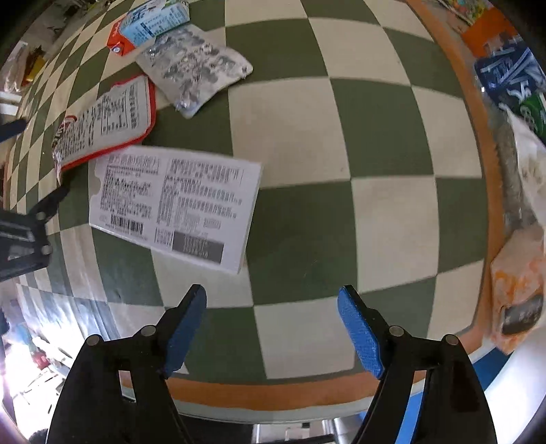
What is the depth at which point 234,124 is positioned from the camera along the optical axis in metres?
0.19

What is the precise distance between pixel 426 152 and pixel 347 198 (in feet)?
0.39

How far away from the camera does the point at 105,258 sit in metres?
0.21

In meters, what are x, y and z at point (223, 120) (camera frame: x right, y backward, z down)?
(-0.048, -0.190, -0.101)

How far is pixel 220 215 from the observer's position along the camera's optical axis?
0.587ft

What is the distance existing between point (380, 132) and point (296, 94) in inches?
3.72

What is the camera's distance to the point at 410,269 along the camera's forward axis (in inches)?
7.77

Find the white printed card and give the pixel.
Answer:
[177,205]

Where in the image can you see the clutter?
(531, 161)

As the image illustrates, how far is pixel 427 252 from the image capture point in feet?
0.64

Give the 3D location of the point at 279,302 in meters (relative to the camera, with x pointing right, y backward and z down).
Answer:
(0.007, -0.202, 0.081)

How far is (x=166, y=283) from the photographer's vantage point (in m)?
0.21

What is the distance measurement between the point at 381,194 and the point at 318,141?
0.08m

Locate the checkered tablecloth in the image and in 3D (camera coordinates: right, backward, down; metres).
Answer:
(342, 136), at (0.068, -0.188, -0.084)

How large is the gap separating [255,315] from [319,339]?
0.08 metres

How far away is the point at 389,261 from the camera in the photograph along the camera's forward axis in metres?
0.20

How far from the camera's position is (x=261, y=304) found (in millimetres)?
202
